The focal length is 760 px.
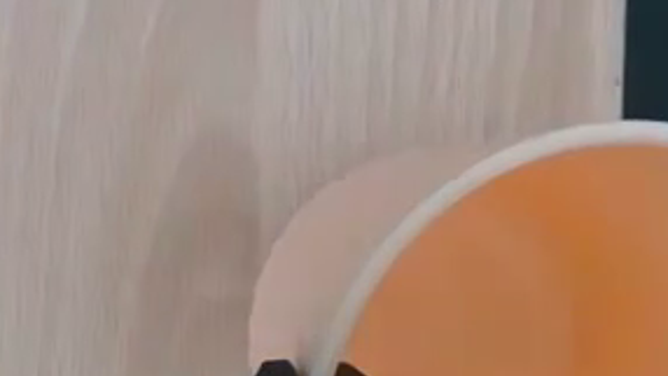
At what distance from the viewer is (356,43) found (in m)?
0.19

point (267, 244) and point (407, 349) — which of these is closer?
point (407, 349)

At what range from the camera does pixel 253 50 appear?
18.9 cm

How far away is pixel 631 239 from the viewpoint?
140 millimetres

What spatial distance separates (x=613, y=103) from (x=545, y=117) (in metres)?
0.02

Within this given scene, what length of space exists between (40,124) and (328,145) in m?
0.07

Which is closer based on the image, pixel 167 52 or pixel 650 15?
pixel 167 52

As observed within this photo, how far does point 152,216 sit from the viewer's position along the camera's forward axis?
0.607 feet

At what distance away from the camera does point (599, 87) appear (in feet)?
0.66

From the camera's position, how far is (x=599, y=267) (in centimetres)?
15.2

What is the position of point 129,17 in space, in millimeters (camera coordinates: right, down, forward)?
(-50, -41, 184)

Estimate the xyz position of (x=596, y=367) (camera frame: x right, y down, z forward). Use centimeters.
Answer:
(5.2, 3.6, 15.6)

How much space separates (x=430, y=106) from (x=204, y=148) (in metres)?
0.06

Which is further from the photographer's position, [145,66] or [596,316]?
[145,66]

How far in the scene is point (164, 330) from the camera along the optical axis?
7.30 inches

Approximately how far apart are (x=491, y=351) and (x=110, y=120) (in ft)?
0.34

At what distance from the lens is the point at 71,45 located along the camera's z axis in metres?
0.18
